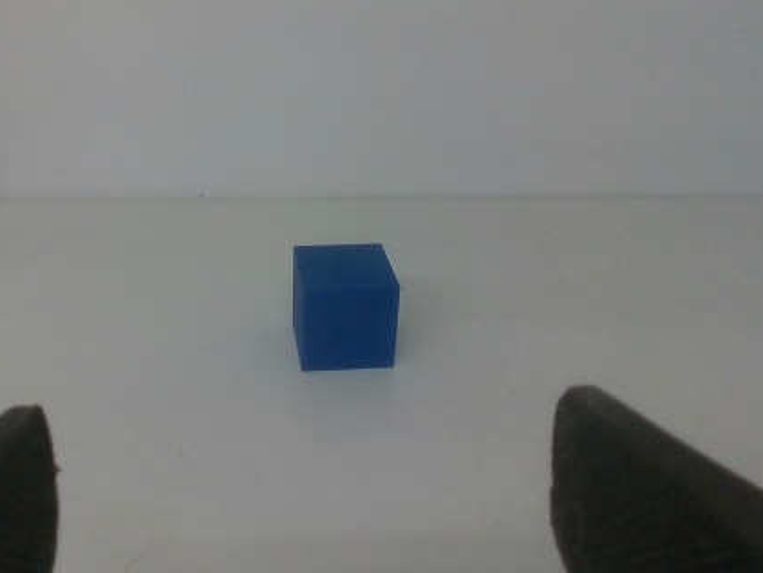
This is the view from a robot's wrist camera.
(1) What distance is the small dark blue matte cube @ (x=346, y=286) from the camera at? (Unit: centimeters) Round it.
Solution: Estimated at 41 centimeters.
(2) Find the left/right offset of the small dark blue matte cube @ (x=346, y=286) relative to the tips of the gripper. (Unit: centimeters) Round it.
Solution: Roughly 3 centimeters right for the small dark blue matte cube @ (x=346, y=286).
